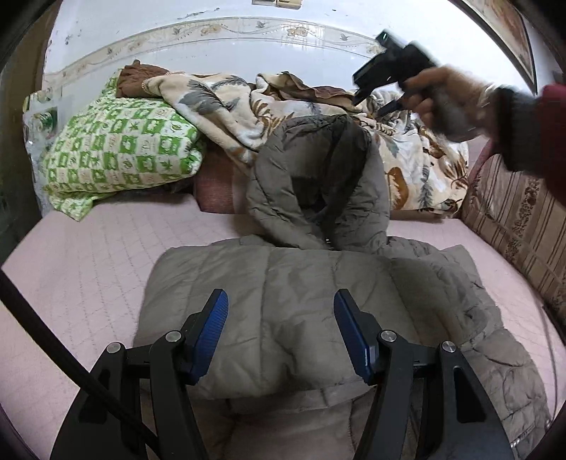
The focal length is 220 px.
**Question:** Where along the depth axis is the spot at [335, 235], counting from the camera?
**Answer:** 0.358 m

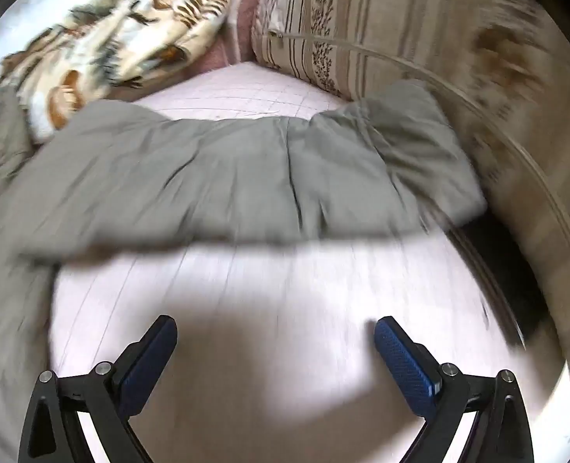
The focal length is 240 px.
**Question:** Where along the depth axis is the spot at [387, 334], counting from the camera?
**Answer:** 0.096 m

